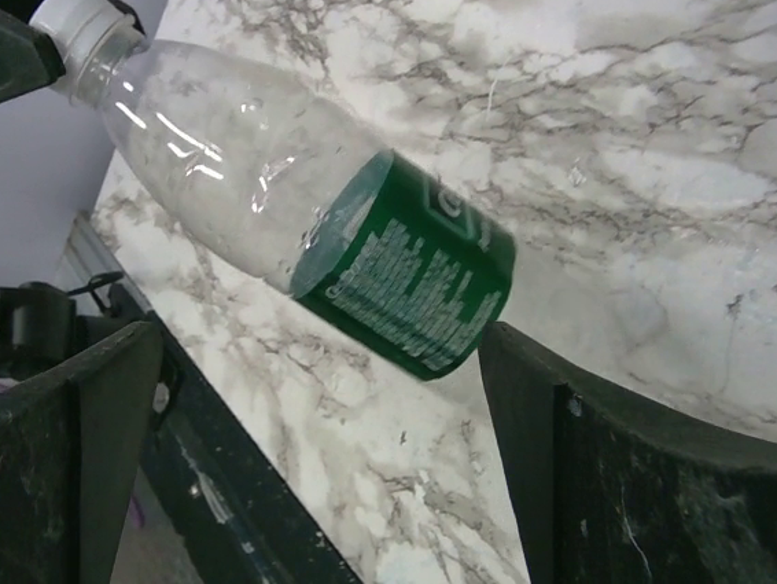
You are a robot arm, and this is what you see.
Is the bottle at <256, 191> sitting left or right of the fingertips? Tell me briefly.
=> The answer is left.
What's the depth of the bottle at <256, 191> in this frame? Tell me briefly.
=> Maybe 16.2 centimeters.
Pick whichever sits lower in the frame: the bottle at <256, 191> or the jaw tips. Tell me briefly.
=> In the frame, the jaw tips appear lower than the bottle at <256, 191>.
